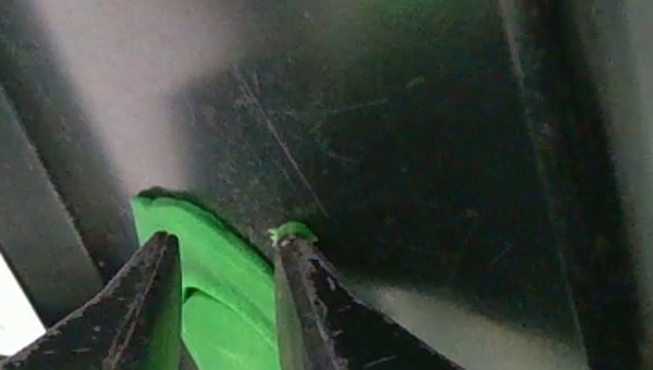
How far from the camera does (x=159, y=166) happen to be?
0.595 feet

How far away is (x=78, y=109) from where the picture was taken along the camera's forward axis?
0.202m

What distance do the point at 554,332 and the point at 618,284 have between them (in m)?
0.016

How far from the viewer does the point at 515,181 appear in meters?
0.098

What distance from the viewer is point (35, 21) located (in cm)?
19.0

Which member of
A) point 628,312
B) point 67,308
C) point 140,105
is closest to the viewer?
point 628,312

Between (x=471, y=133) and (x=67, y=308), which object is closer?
(x=471, y=133)

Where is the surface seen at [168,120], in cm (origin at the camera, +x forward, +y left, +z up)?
(16.4, 3.3, 1.4)

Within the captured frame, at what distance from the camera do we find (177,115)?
6.22 inches

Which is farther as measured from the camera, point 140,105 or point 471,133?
point 140,105

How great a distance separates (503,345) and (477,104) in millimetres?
42

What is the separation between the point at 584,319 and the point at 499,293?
0.54 inches

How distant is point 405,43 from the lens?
0.098 m

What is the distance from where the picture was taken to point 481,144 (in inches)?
3.85

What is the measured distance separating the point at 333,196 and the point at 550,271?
39 millimetres

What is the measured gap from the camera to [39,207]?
0.261 metres

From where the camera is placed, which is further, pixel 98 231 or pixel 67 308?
pixel 67 308

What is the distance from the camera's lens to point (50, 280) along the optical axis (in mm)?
270

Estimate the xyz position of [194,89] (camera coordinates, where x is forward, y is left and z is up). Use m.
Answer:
(0.147, 0.025, 0.018)

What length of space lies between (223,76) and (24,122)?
0.136 meters

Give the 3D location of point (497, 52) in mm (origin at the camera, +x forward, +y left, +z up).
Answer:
(87, -18, 14)

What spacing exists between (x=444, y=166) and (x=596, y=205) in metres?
0.021

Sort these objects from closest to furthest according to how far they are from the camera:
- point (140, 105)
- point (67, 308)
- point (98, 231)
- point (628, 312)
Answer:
point (628, 312) → point (140, 105) → point (98, 231) → point (67, 308)
